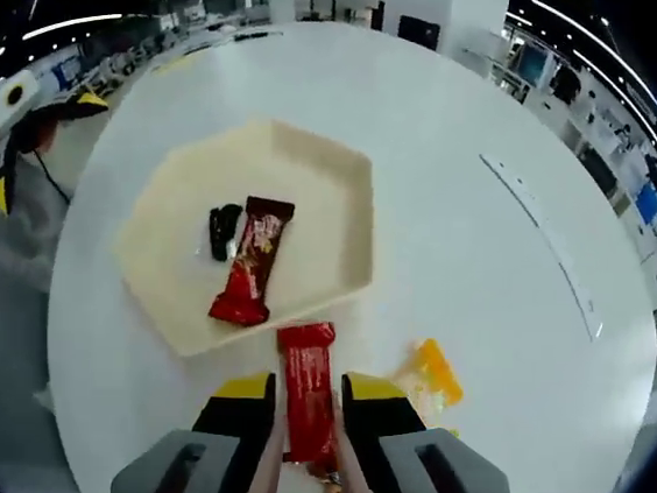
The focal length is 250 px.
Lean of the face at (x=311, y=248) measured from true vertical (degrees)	88
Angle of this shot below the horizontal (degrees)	58
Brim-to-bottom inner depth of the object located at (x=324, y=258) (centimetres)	2.5
